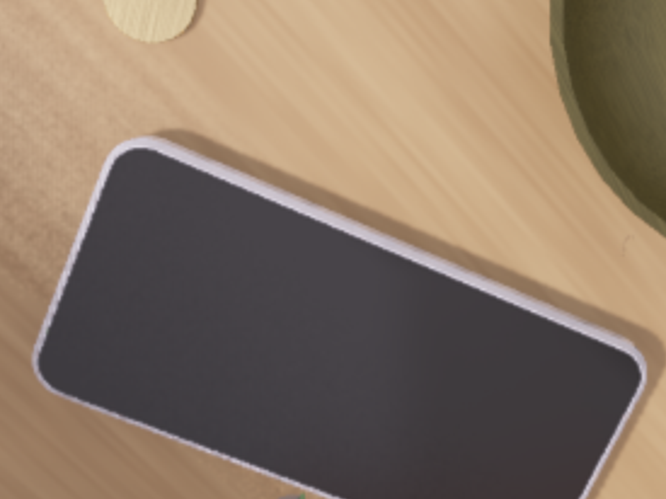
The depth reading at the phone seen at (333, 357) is 23.2 cm.
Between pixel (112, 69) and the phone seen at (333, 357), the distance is 9.0 cm.
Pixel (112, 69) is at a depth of 22.7 cm.
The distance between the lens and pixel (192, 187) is 22.4 cm.
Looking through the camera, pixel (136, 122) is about 23.0 cm away.
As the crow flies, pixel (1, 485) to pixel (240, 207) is 10.5 cm.
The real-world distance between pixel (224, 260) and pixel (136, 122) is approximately 4.1 cm.
